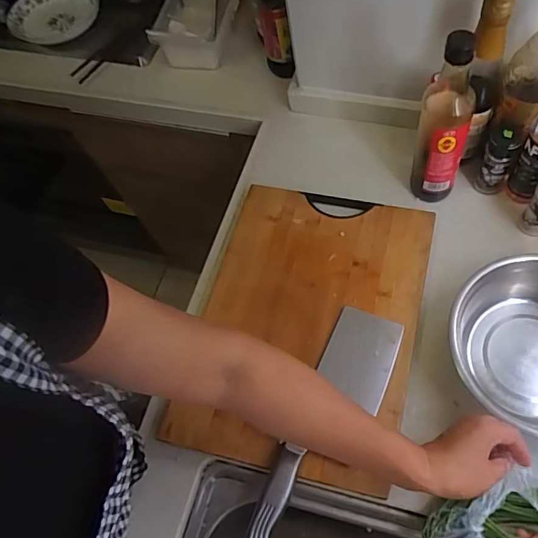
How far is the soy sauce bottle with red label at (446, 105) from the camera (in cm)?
60.9
